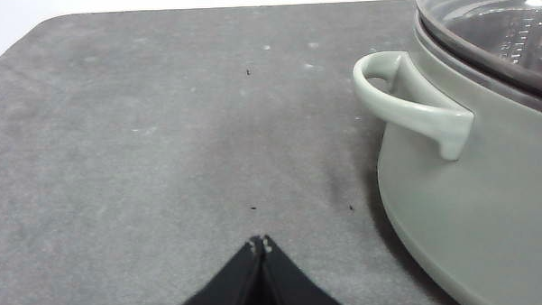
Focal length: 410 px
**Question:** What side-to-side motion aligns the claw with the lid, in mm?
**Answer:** 169 mm to the right or so.

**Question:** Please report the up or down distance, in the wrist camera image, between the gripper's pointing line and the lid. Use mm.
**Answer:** That's 60 mm up, gripper frame.

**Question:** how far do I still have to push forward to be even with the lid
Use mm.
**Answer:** Close to 190 mm.

